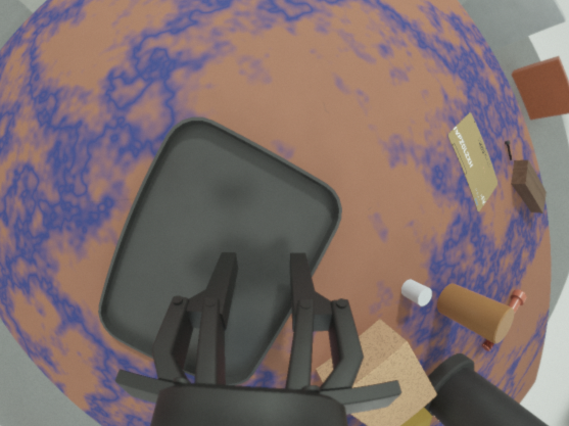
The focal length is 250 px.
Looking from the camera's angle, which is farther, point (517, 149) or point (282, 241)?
point (517, 149)

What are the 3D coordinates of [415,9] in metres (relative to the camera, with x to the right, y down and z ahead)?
(0.133, -0.206, 0.163)

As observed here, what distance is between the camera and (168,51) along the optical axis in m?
0.128

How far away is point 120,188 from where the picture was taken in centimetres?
13.0

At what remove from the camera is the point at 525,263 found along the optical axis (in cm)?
23.2

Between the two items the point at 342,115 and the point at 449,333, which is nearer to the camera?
the point at 342,115

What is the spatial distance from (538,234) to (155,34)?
533 mm

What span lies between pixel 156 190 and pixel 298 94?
0.356 ft

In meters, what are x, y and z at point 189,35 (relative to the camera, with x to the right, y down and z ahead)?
(-0.065, -0.123, 0.129)

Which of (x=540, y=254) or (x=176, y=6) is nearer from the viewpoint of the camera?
(x=176, y=6)

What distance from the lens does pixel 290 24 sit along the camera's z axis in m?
0.142

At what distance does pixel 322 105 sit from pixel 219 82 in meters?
0.069

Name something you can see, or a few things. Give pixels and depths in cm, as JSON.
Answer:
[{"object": "card", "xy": [473, 159], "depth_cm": 18.5}, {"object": "bolt", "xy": [515, 300], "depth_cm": 21.3}, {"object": "block", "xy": [528, 186], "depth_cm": 18.7}, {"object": "box", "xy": [385, 367], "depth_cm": 13.6}, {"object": "tray", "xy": [205, 219], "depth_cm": 14.1}, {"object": "cylinder", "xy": [476, 312], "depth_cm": 14.3}]

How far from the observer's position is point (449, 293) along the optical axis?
0.179 meters

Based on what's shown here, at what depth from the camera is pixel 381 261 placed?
0.171 metres

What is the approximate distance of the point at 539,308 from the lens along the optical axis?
0.275m

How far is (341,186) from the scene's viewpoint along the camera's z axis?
0.159 m

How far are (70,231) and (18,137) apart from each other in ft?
0.323
